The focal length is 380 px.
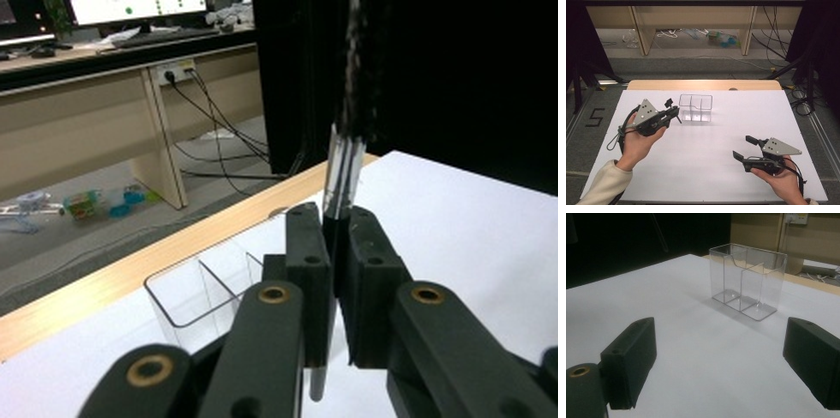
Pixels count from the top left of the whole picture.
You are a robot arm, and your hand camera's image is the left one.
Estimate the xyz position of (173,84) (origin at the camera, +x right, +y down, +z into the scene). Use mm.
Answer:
(-443, -526, 1614)

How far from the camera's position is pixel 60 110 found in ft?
4.673

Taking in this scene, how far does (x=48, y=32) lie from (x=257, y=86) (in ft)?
3.006

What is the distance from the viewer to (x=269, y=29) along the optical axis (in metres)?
1.280

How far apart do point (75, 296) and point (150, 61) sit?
805mm

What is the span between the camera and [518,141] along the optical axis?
997mm

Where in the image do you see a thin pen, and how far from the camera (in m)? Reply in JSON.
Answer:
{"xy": [344, 175], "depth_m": 0.085}

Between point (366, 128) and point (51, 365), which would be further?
point (51, 365)

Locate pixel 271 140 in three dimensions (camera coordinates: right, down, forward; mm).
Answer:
(-32, -298, 1646)

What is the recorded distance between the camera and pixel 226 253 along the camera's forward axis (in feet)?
0.998

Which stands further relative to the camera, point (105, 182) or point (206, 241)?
point (105, 182)

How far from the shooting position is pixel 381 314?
80mm

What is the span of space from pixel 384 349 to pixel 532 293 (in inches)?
13.80

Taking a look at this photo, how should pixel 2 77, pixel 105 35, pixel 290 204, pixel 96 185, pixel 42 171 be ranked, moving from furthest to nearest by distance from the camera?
pixel 96 185, pixel 105 35, pixel 42 171, pixel 2 77, pixel 290 204

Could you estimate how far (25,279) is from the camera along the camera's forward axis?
155.3 centimetres

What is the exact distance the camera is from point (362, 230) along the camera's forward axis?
0.093 meters

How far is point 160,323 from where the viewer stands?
263 millimetres

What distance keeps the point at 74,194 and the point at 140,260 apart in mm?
1896
